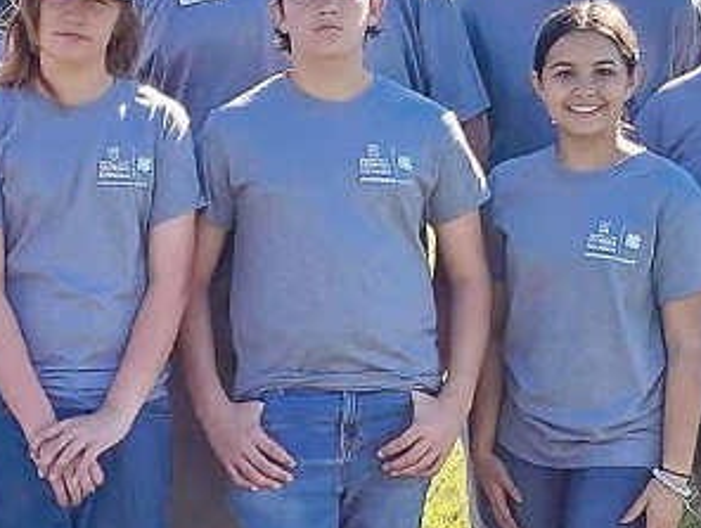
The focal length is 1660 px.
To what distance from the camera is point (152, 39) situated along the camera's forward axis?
3888 millimetres

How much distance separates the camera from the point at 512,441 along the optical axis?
3.72 m

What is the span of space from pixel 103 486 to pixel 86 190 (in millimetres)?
607

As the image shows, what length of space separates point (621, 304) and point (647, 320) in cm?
8

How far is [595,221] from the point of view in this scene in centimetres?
360

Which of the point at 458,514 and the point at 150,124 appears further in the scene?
the point at 458,514

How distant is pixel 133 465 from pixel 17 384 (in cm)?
30

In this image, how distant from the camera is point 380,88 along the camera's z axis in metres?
3.57

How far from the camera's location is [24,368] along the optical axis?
327 centimetres

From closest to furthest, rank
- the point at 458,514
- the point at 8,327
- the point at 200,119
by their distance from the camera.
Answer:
1. the point at 8,327
2. the point at 200,119
3. the point at 458,514

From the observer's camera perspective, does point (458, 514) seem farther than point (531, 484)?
Yes

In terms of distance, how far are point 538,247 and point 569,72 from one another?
0.38m

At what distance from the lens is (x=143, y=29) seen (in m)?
3.90

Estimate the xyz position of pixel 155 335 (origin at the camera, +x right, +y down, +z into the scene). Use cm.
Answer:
(-40, 14, 337)

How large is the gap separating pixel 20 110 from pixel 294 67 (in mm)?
598

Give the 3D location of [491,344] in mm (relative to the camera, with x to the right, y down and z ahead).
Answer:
(314, 181, 3757)

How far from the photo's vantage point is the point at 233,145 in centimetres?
350

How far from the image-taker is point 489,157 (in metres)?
4.15

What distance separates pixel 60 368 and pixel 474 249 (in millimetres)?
934

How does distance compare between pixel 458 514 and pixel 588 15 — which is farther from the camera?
pixel 458 514

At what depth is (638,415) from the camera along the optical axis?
3.61 metres

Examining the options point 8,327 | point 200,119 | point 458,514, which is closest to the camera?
point 8,327

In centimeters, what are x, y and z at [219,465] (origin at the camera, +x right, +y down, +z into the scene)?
(-31, 48, 391)
